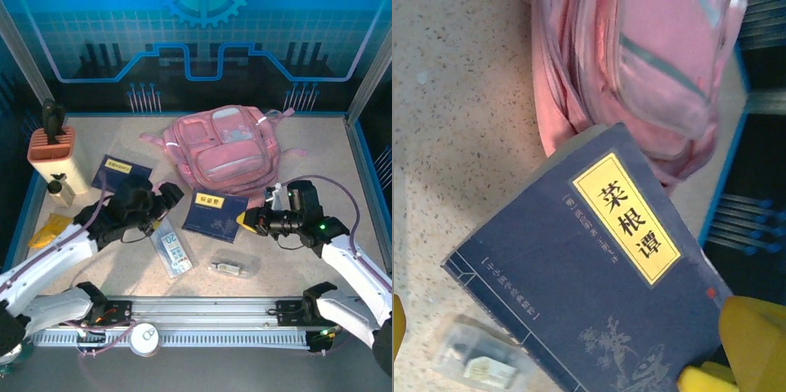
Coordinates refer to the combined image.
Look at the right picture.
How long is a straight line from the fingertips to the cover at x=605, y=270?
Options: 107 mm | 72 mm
107 mm

